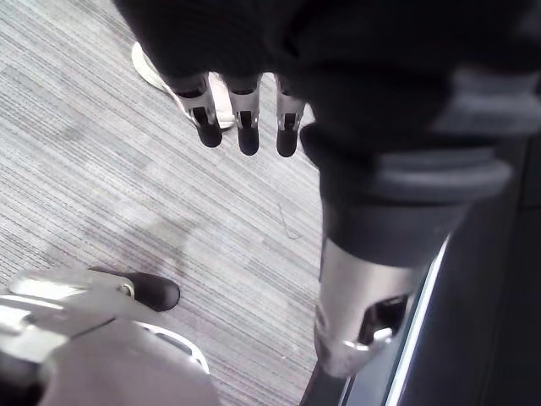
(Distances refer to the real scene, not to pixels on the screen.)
A straight line from pixel (x=299, y=113) to pixel (x=79, y=202) would be 561 millimetres long.
Measured in 3D, the distance from pixel (x=311, y=187) to pixel (x=426, y=160) is 629 millimetres.
The estimated distance from pixel (x=120, y=378) to pixel (x=37, y=139) is 612 millimetres.
The range from the camera to pixel (x=426, y=160) is 61 millimetres.
Looking through the camera, pixel (x=37, y=139) is about 522 millimetres away.
Pixel (x=311, y=187) is at a depth of 686 millimetres.
The camera sees pixel (x=374, y=245) at a depth of 77 millimetres.
